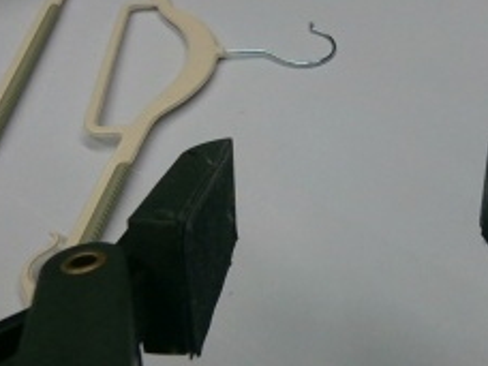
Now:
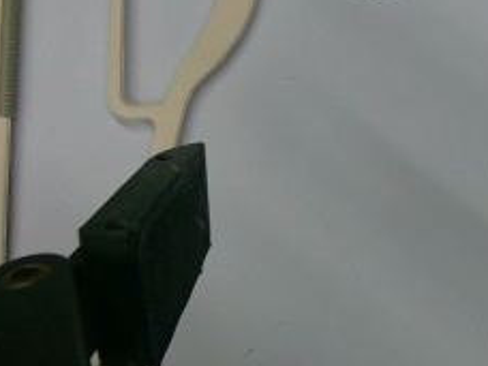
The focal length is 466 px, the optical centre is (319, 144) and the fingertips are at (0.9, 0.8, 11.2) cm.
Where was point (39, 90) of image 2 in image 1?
[23, 125]
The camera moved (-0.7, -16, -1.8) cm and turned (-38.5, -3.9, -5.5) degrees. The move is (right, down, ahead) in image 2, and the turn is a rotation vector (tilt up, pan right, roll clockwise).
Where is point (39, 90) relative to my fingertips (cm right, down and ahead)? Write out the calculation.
Match in image 1: (23, 125)
Lens distortion: small
With the camera's turn undone = (23, 125) rotated by (38.5, 3.9, 5.5) degrees = (-2, -289)
Disparity in y = -289 - 90 = -379 px
Pixels from centre = -289 - 144 = -433 px
Depth = (focal length × move down - pixels from centre × move ahead) / disparity = (466 × (-16) - (-433) × (-1.8)) / (-379) = (-7456 - 779.4) / (-379) = -8235.4 / (-379) = 21.7 cm
Right of the camera = (x - centre x) × depth / focal length = (39 - 319) × 21.7 / 466 = -13.0 cm
Down from the camera = (y - centre y) × depth / focal length = (90 - 144) × 21.7 / 466 = -2.5 cm
From the fingertips = (right, down, depth) - fingertips = (-13.0, -2.5, 21.7) - (0.9, 0.8, 11.2) = (-13.9, -3.3, 10.5) cm
If I closed now, would that point be between the fingertips? no
